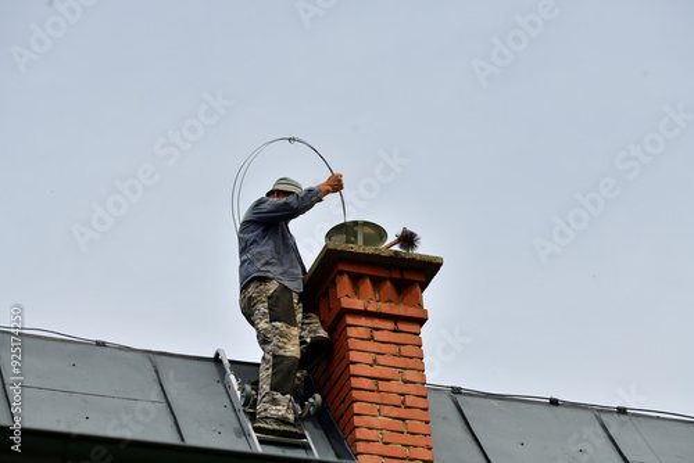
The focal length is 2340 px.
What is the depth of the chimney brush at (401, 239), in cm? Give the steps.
Edges: (383, 246), (418, 246)
Real size across the line of sight ≈ 25.6 cm
Apparent size = 418 - 383 = 35 px
Distance from the camera = focal length * real size / apparent size = 2340 * 25.6 / 35 = 1711.5 cm
